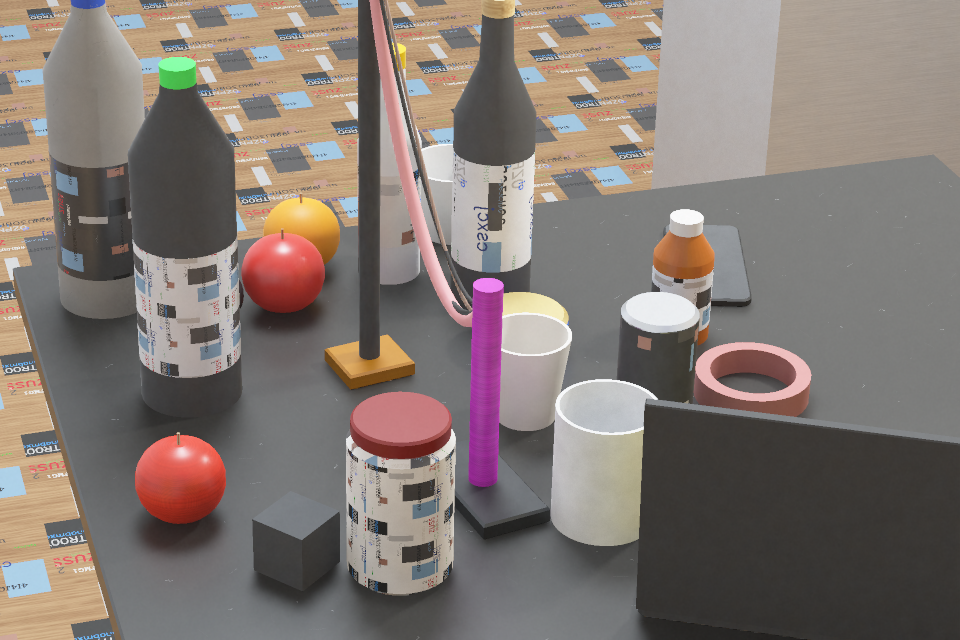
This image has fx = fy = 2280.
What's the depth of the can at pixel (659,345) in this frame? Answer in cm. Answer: 188 cm
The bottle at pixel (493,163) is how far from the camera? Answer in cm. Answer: 207 cm
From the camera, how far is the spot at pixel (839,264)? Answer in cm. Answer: 224 cm
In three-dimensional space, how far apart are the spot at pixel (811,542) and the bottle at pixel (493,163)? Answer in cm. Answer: 57 cm
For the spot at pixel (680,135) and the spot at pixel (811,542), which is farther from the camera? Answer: the spot at pixel (680,135)
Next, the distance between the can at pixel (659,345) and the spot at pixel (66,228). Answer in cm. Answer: 57 cm
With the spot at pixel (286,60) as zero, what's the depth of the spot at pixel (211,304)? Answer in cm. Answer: -269 cm
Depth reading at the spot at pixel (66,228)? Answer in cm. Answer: 208 cm
